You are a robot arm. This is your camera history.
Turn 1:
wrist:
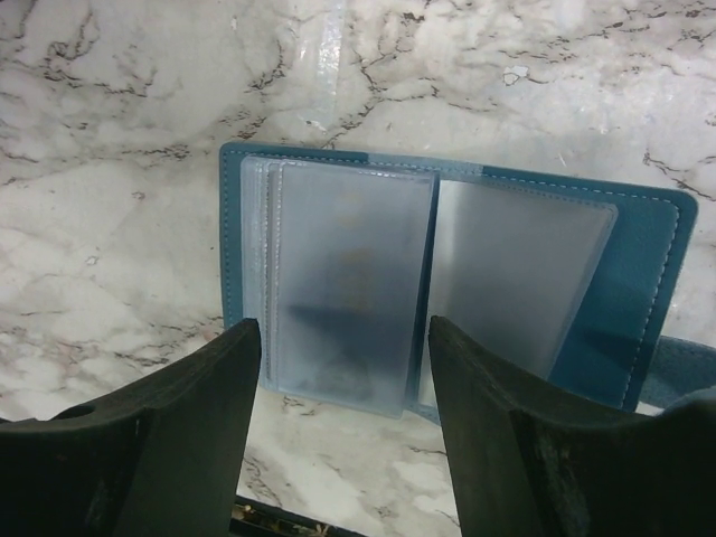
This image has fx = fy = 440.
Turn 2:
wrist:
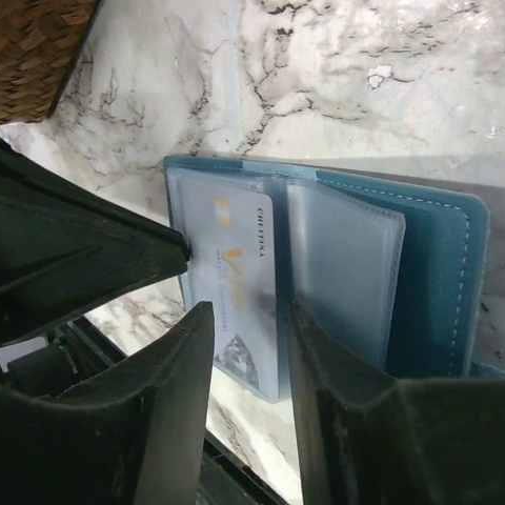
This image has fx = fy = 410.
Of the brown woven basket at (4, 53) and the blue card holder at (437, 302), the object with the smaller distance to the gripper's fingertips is the blue card holder.
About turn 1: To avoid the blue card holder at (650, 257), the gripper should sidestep left.
